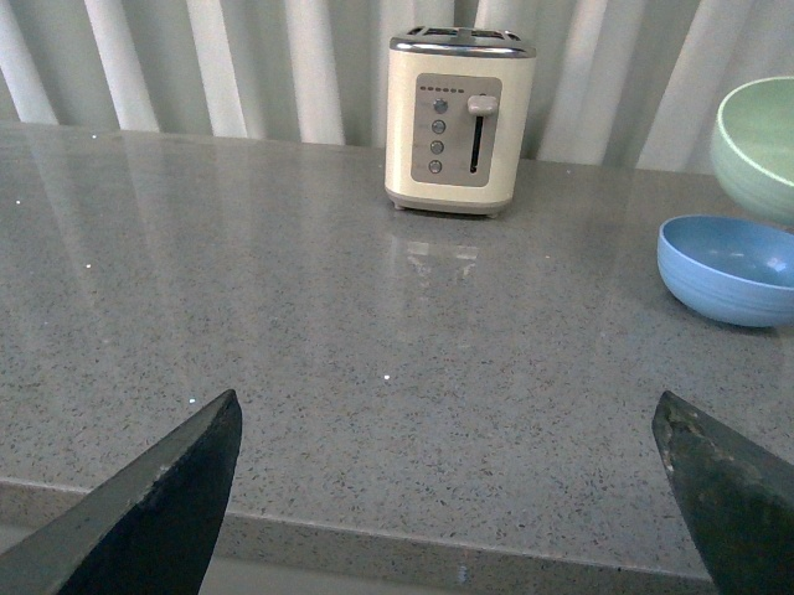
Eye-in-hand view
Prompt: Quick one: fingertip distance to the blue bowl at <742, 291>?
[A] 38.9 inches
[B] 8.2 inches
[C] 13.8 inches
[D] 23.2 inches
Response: [C] 13.8 inches

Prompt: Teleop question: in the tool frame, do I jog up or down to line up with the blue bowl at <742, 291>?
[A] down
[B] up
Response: [A] down

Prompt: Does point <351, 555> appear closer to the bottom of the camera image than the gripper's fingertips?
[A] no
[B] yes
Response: [B] yes

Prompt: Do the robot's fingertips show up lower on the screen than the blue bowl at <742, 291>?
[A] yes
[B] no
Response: [A] yes

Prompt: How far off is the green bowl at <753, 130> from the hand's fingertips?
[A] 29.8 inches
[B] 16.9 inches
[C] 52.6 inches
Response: [B] 16.9 inches

